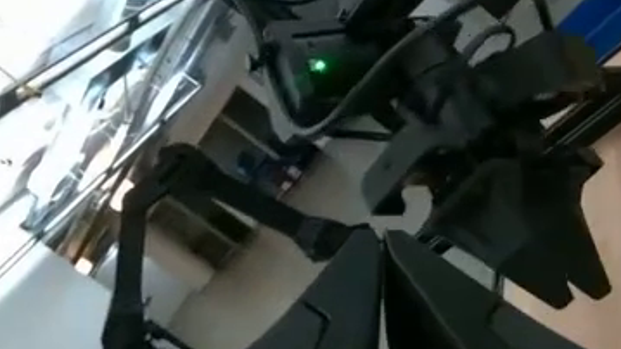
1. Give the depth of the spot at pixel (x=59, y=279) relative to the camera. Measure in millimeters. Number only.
5463
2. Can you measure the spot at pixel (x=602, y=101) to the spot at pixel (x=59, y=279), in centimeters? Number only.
565.3
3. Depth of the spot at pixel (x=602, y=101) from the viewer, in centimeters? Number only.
65.6
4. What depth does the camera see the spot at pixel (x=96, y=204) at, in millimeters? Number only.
5559
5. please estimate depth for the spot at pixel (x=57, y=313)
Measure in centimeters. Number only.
533.7
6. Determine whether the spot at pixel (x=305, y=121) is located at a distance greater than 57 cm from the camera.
No.
